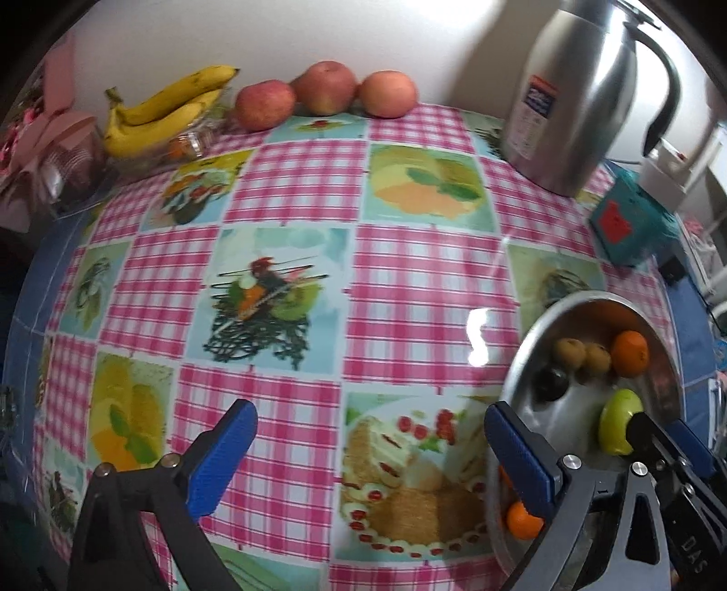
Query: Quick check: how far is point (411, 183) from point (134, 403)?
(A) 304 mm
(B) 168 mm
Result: (A) 304 mm
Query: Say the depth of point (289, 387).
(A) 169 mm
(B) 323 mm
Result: (A) 169 mm
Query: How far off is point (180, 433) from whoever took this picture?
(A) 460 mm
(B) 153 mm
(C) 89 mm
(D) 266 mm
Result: (B) 153 mm
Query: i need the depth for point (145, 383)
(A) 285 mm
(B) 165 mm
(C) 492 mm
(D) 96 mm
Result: (B) 165 mm
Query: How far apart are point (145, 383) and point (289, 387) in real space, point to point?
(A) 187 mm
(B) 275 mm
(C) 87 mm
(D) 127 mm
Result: (D) 127 mm
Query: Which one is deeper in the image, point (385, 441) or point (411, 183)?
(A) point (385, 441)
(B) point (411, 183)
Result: (B) point (411, 183)
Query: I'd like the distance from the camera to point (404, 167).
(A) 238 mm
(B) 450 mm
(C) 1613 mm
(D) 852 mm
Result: (A) 238 mm
